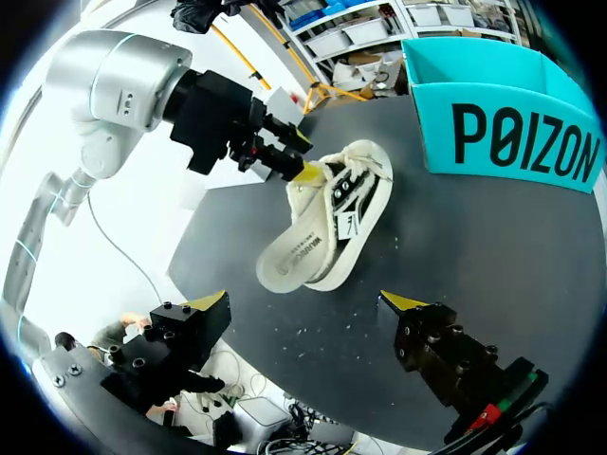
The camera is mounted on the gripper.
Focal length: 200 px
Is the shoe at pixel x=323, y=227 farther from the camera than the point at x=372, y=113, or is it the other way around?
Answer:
the point at x=372, y=113
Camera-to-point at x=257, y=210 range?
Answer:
47.2 centimetres
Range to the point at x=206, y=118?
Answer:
15.0 centimetres
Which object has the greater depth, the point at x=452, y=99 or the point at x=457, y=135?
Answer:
the point at x=457, y=135
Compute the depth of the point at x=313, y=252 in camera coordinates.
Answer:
26.4 centimetres
